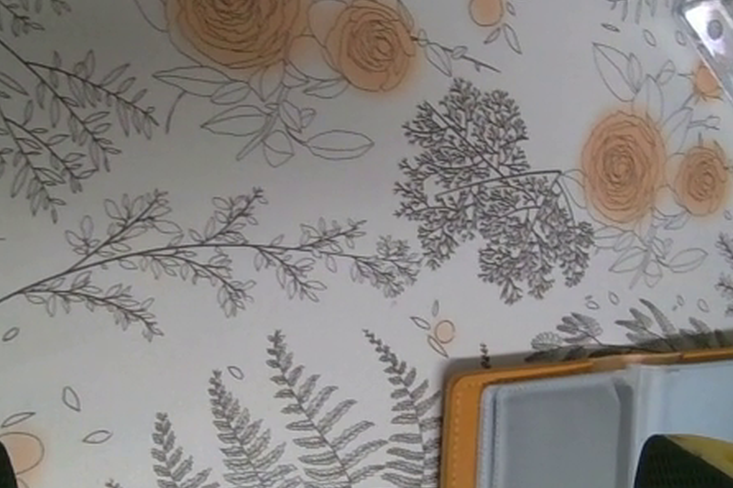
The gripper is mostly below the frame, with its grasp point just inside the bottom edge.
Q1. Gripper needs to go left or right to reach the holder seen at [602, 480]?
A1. Right

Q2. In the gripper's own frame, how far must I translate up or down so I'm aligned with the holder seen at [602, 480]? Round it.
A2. 10 centimetres down

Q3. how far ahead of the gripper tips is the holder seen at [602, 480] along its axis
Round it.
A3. Roughly 9 centimetres

